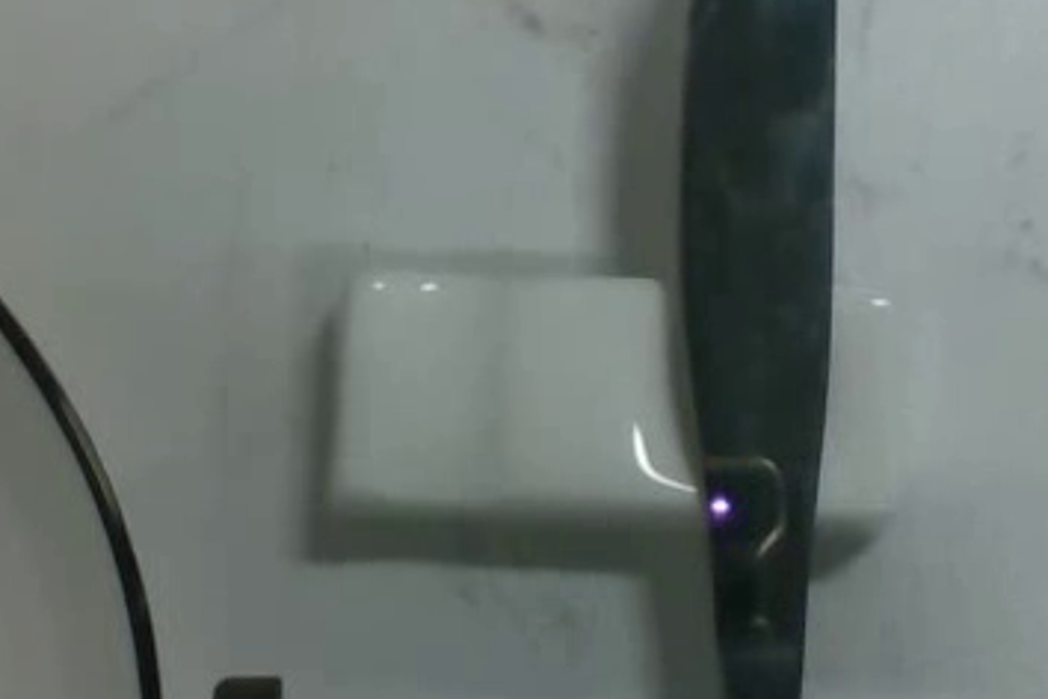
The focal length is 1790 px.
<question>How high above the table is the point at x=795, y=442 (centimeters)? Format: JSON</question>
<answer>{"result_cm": 1.7}</answer>
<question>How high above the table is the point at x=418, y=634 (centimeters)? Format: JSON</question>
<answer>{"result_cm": 0.0}</answer>
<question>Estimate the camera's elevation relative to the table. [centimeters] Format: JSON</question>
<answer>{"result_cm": 22.5}</answer>
